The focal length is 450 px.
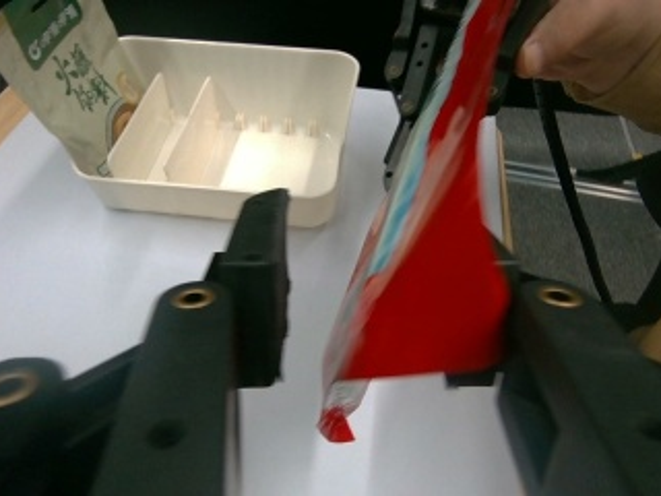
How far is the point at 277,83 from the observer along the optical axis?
428 mm

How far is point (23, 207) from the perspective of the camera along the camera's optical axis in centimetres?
40.3

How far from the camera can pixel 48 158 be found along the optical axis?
0.442m

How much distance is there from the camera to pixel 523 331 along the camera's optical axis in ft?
0.243

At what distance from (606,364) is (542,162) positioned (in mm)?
1479

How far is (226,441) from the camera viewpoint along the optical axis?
0.052 metres

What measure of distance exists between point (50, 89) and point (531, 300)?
0.377 metres

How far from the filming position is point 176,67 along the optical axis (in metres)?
0.423

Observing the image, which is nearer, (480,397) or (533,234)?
(480,397)

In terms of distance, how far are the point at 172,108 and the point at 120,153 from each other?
10.7 centimetres

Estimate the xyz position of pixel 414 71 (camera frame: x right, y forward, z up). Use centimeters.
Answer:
(4.4, 23.9, 9.4)

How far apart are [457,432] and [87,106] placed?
0.381 meters

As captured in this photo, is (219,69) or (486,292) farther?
(219,69)

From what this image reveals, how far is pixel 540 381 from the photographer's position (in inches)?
2.66

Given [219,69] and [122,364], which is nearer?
[122,364]

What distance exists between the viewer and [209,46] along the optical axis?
40.5 cm

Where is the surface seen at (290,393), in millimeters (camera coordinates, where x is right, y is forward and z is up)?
(-28, 314, -102)

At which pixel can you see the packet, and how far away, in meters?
[430, 257], 0.075 meters
